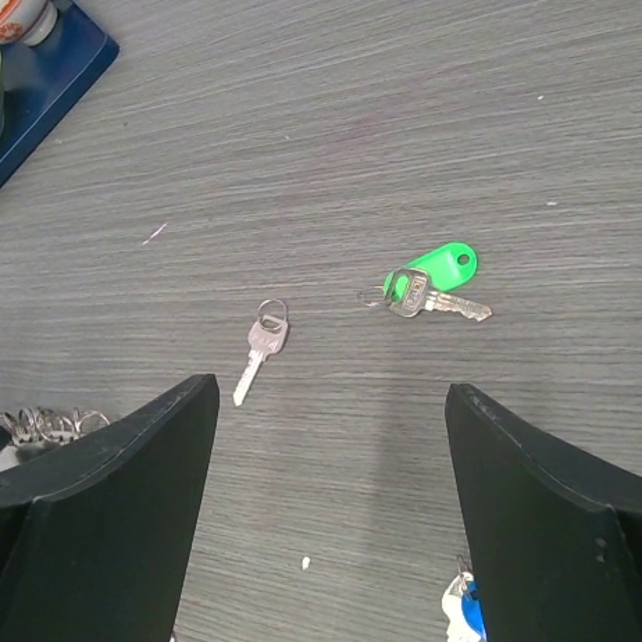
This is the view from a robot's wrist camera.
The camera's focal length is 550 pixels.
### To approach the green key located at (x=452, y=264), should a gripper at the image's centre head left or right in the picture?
right

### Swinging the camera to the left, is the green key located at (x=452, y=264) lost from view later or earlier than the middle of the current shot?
earlier

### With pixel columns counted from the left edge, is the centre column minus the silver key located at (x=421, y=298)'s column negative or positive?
negative

